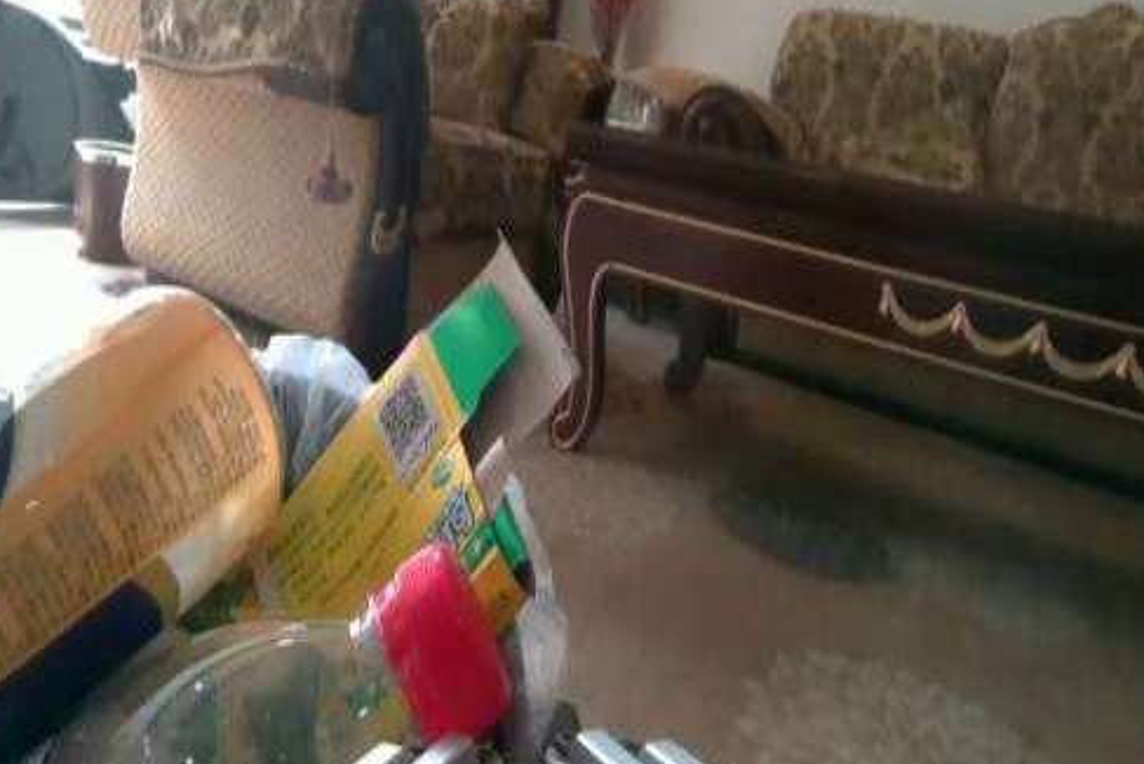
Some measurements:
Operator: Is the breadth of the red cap smaller than 9 millimeters?
Robot: No.
